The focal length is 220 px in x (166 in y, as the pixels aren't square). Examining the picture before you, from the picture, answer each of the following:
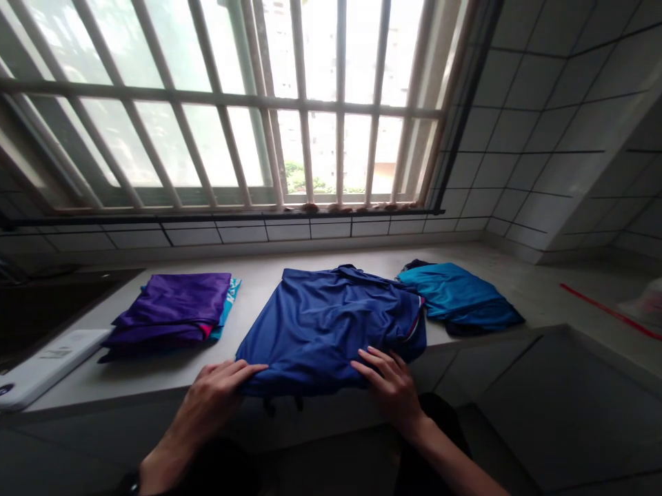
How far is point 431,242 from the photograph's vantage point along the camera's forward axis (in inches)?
35.28

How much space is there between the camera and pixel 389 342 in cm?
38.0

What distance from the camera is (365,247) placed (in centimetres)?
87.9

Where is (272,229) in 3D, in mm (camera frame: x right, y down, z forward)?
(-199, -84, 768)

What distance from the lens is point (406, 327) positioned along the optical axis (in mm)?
415

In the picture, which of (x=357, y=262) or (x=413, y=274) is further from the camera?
(x=357, y=262)

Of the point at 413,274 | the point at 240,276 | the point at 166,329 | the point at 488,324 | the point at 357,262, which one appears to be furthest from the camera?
the point at 357,262

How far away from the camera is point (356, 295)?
54.3cm

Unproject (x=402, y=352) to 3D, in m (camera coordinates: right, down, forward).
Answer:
(0.129, 0.251, 0.375)

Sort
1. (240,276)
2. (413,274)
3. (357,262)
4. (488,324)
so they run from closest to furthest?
(488,324) < (413,274) < (240,276) < (357,262)

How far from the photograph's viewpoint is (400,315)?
0.457 metres

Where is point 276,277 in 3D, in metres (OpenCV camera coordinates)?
(-0.159, 0.115, 0.652)

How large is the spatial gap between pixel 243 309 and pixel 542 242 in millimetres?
966

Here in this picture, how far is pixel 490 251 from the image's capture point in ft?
2.682

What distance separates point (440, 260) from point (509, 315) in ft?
1.161

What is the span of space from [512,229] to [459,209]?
0.729 feet

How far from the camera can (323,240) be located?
32.30 inches

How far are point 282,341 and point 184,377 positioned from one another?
174 mm

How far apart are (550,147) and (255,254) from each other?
1.058 metres

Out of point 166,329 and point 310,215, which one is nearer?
point 166,329

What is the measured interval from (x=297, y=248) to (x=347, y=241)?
19.2cm

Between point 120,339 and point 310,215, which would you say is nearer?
point 120,339

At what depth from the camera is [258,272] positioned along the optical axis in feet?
2.262
